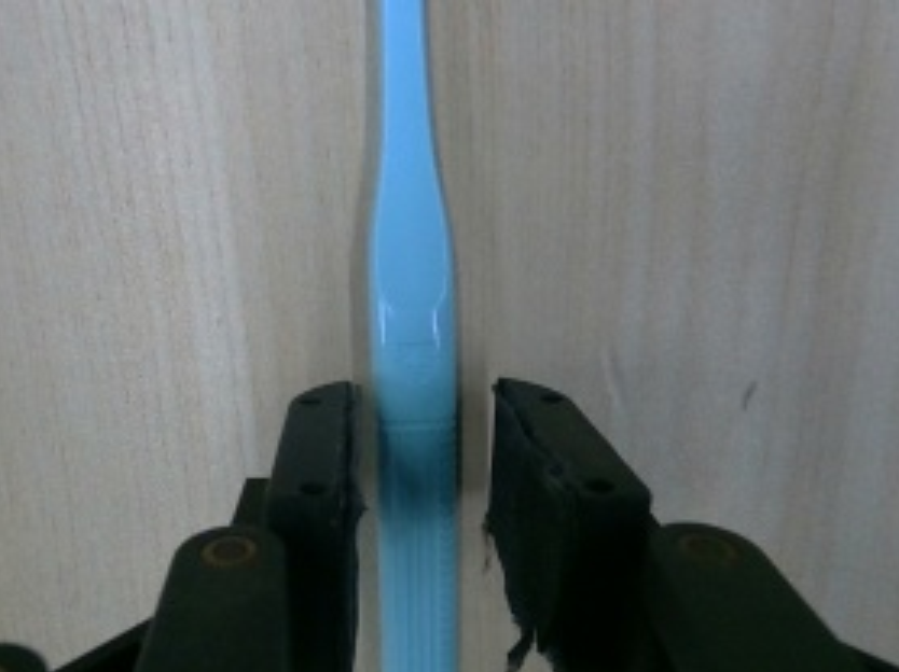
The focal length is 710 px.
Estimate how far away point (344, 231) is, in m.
0.107
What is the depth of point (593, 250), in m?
0.108
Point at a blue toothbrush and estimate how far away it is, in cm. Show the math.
Pixel: (412, 324)
Endpoints: (373, 387), (457, 387)
Size in the image = 457 - 373 = 84 px
True size ≈ 1.1 cm
Distance = focal length · true size / size in the image = 710 · 1.1 / 84 = 9.3 cm
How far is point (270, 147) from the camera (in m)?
0.104
